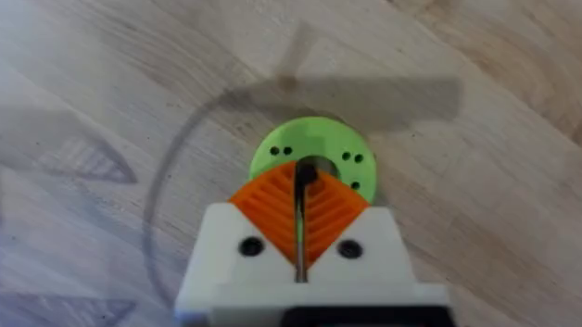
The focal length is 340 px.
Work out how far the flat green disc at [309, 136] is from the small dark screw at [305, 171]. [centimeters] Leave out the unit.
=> 4.8
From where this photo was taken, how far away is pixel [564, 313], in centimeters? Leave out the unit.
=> 27.8
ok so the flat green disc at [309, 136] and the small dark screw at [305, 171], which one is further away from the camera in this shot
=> flat green disc
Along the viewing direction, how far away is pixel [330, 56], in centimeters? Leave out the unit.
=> 23.3
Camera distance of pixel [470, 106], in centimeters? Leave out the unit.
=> 24.4
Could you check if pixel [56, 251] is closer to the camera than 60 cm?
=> yep
